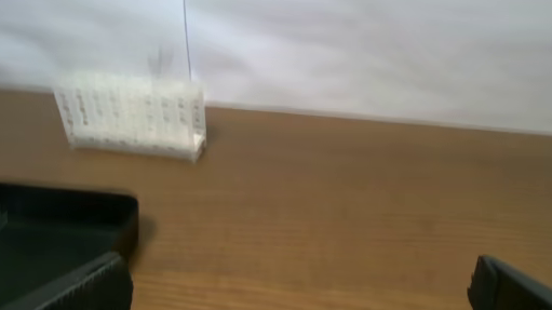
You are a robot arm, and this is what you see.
Question: Which way should I jog the tool to line it up with the tray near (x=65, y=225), left or right?
Answer: left

Question: Along the line the hand is pointing, how far ahead of the fingertips does the tray lie? Roughly is fine.
Answer: approximately 20 cm

